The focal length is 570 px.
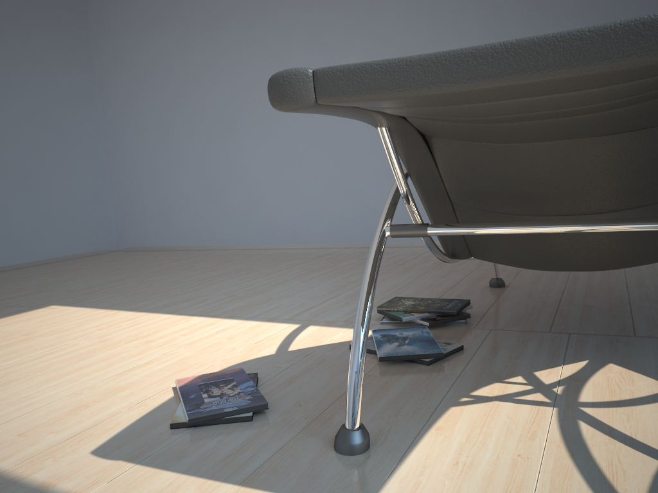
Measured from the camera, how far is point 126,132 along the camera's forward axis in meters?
5.61

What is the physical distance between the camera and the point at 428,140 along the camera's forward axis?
1297 millimetres

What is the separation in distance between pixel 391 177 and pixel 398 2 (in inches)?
51.3

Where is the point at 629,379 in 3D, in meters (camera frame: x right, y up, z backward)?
(0.75, -0.33, -1.43)

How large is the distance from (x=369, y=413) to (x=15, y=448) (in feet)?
2.63

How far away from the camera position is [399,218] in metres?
4.49

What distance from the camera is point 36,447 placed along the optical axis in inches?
50.2

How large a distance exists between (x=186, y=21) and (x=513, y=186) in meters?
4.59

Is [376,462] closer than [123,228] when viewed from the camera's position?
Yes

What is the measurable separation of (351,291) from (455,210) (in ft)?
4.53

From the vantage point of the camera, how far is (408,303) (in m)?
2.20

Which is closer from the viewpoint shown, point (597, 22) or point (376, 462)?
point (376, 462)

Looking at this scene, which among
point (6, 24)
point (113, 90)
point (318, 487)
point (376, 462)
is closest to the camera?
point (318, 487)

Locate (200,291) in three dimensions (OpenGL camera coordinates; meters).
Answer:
(-0.71, -0.25, -3.15)

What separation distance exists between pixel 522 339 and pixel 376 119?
1.08m

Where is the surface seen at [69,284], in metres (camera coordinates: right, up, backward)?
(-1.70, -0.25, -3.74)

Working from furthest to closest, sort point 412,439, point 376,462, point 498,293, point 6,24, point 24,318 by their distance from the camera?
point 6,24 > point 24,318 > point 498,293 > point 412,439 > point 376,462

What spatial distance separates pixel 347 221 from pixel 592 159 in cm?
354

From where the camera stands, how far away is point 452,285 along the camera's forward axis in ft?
9.15

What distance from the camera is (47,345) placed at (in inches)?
86.1

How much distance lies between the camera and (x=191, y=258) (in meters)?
4.76

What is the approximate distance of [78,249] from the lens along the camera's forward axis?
546 centimetres

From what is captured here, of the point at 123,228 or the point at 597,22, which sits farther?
the point at 123,228
